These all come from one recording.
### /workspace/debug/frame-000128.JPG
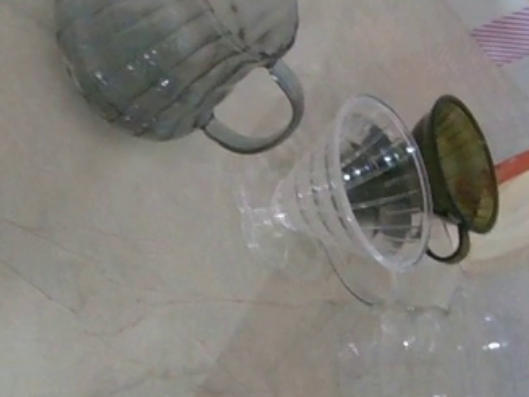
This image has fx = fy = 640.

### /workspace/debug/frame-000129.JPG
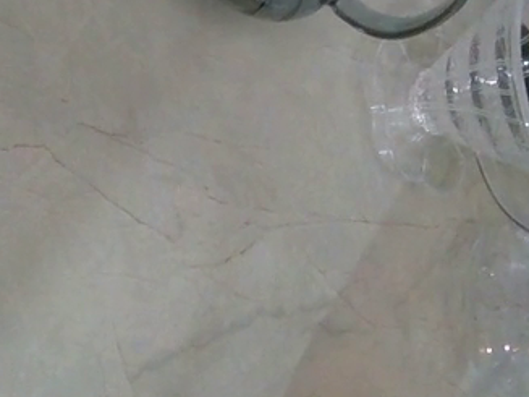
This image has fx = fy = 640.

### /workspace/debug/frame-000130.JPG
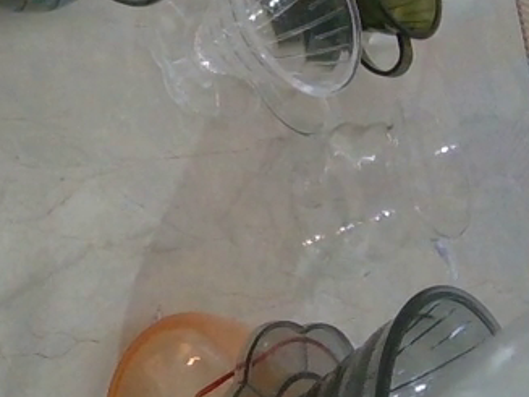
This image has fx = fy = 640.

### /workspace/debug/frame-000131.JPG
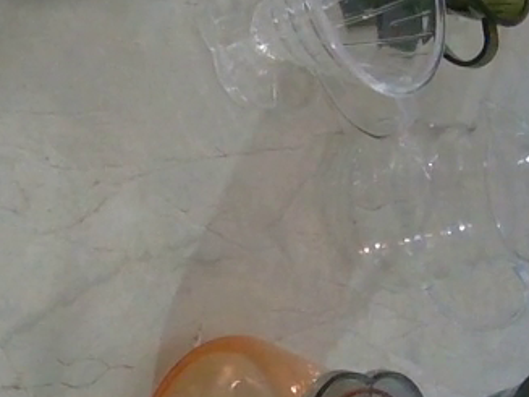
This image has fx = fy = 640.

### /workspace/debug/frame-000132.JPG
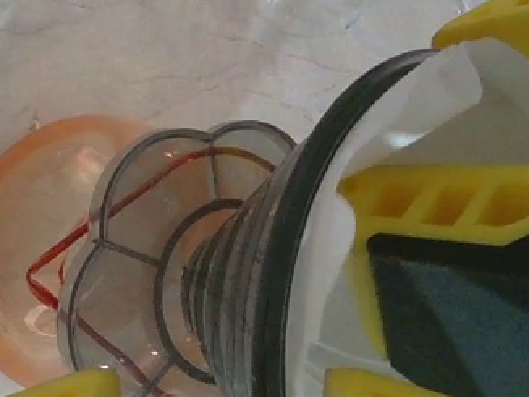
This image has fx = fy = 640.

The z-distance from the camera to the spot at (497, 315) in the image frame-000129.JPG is 15 inches.
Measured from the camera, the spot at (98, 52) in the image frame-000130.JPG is 13 inches away.
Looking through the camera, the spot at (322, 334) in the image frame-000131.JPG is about 14 inches away.
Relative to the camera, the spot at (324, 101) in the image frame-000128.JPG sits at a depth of 20 inches.
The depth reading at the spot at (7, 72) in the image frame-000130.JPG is 12 inches.
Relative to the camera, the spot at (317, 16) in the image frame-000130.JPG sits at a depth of 15 inches.
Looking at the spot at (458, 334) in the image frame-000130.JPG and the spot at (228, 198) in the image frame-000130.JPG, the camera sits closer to the spot at (458, 334) in the image frame-000130.JPG.
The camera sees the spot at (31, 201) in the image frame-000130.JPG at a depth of 12 inches.
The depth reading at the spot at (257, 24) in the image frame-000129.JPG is 11 inches.
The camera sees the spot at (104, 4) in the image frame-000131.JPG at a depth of 11 inches.
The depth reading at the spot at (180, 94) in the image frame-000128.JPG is 12 inches.
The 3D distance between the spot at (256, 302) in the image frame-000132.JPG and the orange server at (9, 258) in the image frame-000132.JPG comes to 6 inches.
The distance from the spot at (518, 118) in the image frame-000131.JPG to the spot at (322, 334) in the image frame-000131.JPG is 12 inches.
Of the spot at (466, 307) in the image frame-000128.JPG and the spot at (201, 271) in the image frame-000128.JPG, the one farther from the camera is the spot at (466, 307) in the image frame-000128.JPG.
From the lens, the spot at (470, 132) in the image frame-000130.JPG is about 26 inches away.
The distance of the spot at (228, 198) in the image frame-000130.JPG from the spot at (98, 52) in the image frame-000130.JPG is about 5 inches.
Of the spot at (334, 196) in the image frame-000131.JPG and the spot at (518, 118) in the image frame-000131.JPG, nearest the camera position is the spot at (334, 196) in the image frame-000131.JPG.
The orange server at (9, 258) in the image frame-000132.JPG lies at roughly 9 inches from the camera.
